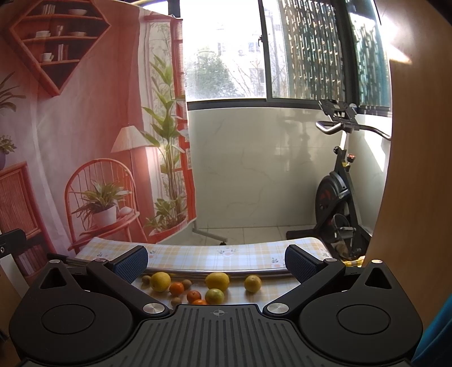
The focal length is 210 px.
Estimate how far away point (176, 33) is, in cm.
108.2
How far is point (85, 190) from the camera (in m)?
0.843
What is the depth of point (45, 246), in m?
0.678
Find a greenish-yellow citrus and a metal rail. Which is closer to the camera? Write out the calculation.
Greenish-yellow citrus: pixel (215, 295), depth ≈ 47.8 cm
Metal rail: pixel (254, 272), depth ≈ 56.3 cm
Comparison: 47.8 < 56.3
Answer: greenish-yellow citrus
